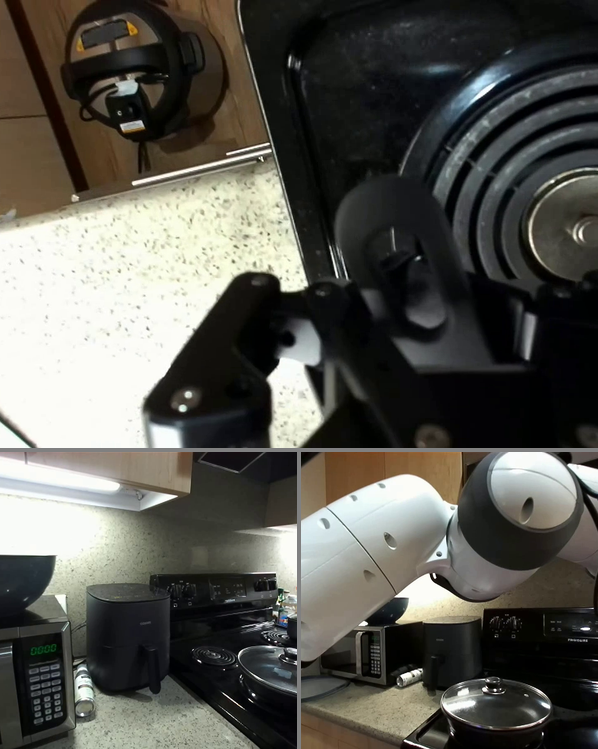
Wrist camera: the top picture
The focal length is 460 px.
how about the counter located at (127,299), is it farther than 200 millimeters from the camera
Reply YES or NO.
YES.
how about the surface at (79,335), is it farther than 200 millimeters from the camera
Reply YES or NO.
YES.
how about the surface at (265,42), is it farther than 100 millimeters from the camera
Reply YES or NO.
YES.
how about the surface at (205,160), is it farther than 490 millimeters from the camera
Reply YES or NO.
YES.
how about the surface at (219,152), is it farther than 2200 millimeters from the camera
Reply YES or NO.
NO.
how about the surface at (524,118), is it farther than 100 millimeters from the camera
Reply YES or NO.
YES.
